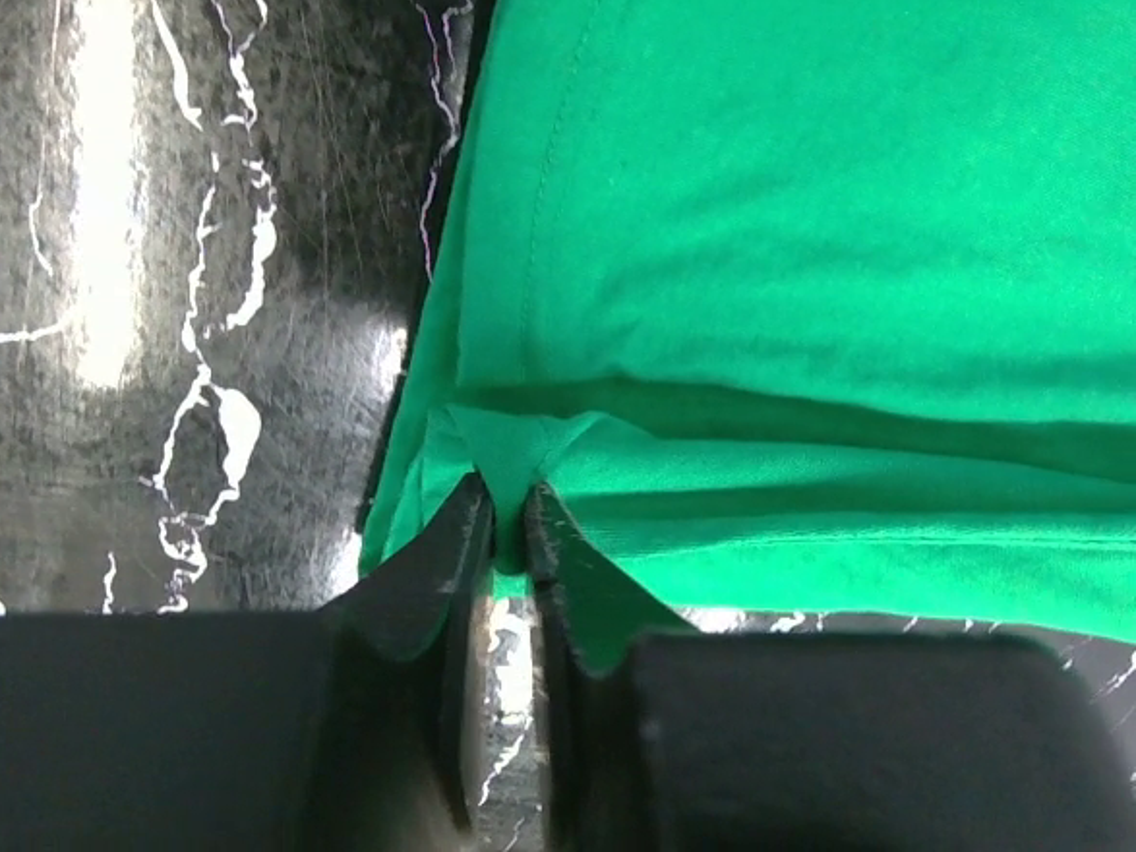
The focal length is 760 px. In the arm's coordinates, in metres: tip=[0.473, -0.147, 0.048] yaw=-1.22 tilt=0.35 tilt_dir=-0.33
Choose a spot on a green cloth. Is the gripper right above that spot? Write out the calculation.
Green cloth: pixel (784, 285)
Spot straight below the gripper: (510, 492)
Error right in the image ≈ 0.063 m
Error up in the image ≈ 0.031 m
Image right, in the arm's axes = (cos(yaw), sin(yaw)) = (cos(-1.22), sin(-1.22)) = (0.344, -0.939)
Image up, in the arm's axes = (-sin(yaw), cos(yaw)) = (0.939, 0.344)
Move = error right × image right + error up × image up = 0.063 × (0.344, -0.939) + 0.031 × (0.939, 0.344) = (0.051, -0.048) m
Goal = tip + move = (0.473, -0.147) + (0.051, -0.048) = (0.524, -0.195) m
Length of the move = √(0.051² + (-0.048)²) = 0.070 m
Lined up (within 0.02 m)? 0.070 ≥ 0.02, so no
